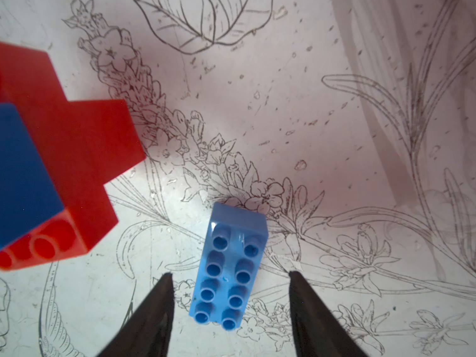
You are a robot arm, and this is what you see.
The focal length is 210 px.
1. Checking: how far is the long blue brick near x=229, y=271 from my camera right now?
Roughly 114 mm
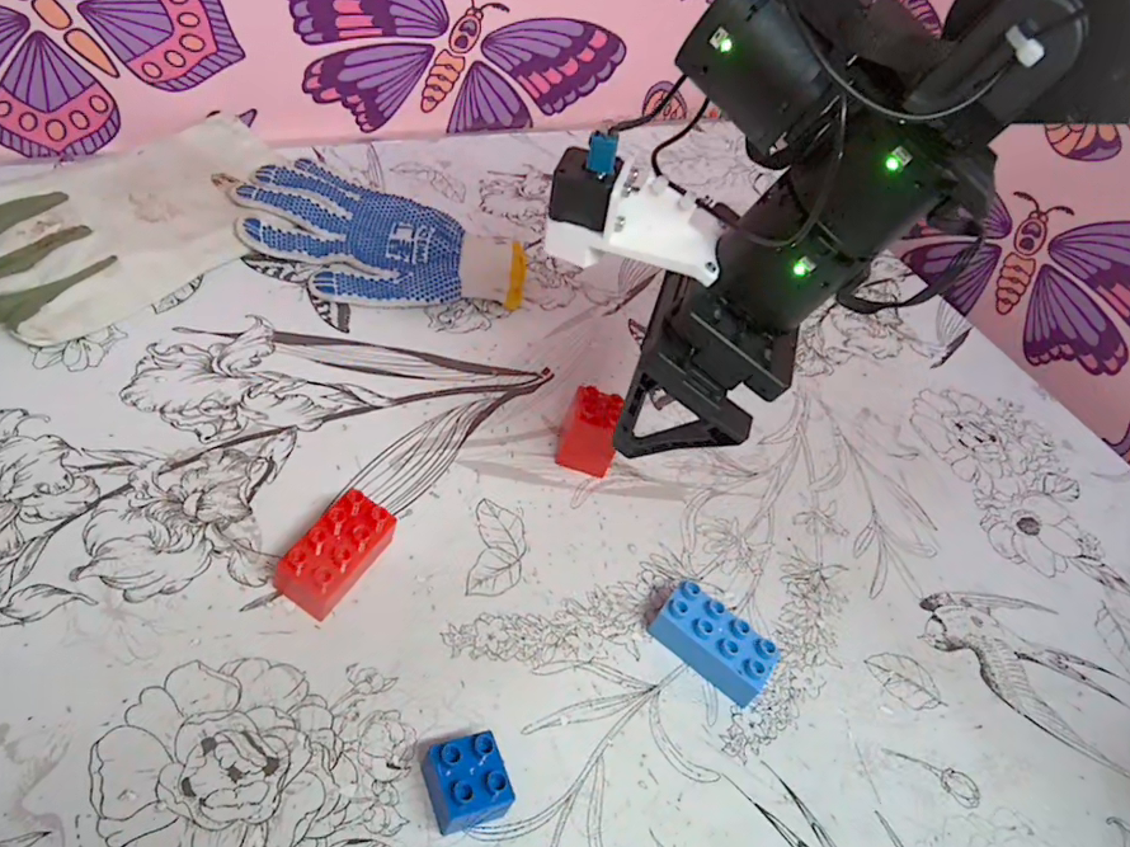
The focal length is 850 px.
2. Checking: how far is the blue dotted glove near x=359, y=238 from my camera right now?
Roughly 633 mm
